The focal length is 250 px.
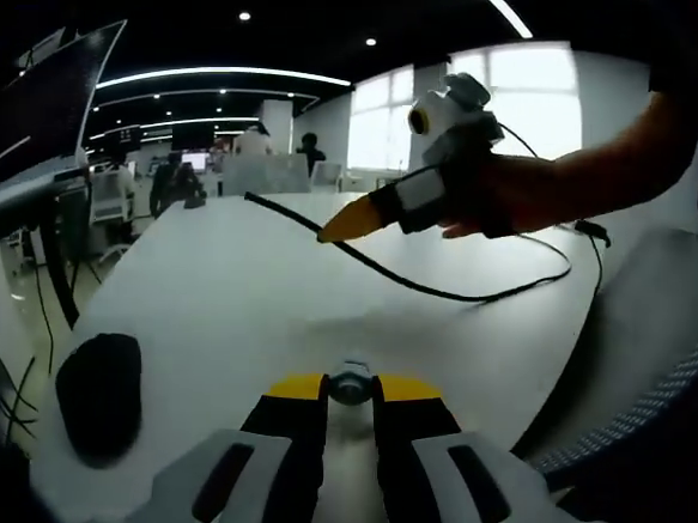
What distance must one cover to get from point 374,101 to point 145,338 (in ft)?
16.516

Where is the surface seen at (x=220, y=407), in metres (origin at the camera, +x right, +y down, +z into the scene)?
(-0.076, 0.086, 0.118)

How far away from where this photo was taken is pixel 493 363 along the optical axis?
166 mm

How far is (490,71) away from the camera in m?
2.035

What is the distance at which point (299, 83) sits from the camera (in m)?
4.718

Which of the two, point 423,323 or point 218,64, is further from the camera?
point 218,64

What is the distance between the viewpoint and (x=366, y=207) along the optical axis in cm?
17.3

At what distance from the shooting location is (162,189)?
194.6cm

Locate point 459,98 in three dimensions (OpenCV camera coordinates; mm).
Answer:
(90, -134, 163)

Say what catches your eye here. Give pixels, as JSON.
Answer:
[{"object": "small grey cable gland", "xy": [352, 383]}]

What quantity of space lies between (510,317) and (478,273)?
0.125 meters

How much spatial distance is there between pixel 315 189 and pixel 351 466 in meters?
2.950

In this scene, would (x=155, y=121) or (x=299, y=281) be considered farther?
(x=155, y=121)

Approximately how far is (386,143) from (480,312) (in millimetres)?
4318

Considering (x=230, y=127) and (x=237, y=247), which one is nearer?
(x=237, y=247)

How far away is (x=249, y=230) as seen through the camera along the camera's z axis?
0.483m

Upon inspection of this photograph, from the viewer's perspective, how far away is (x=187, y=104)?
4.495 m

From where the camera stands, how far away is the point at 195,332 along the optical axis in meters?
0.179
